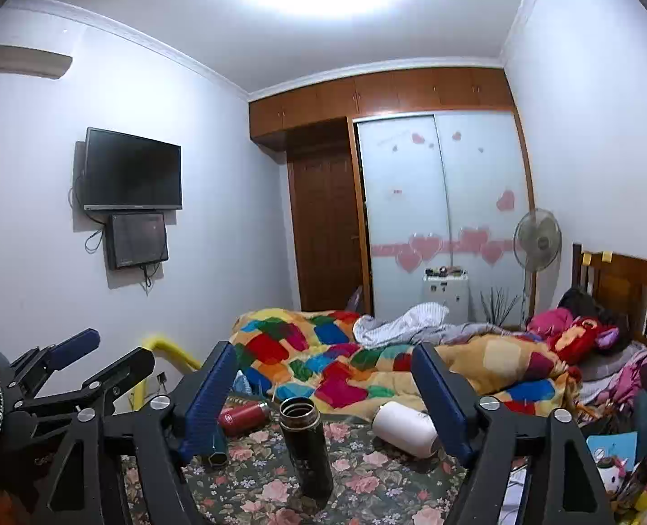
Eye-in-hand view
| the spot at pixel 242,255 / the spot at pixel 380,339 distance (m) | 1.62 |
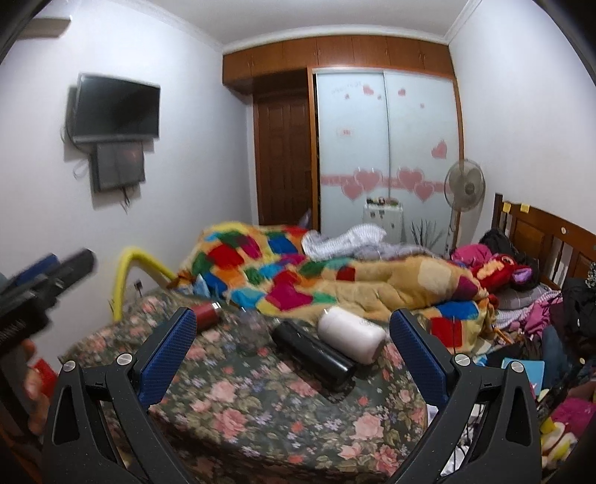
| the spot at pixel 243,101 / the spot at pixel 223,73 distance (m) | 0.61 |
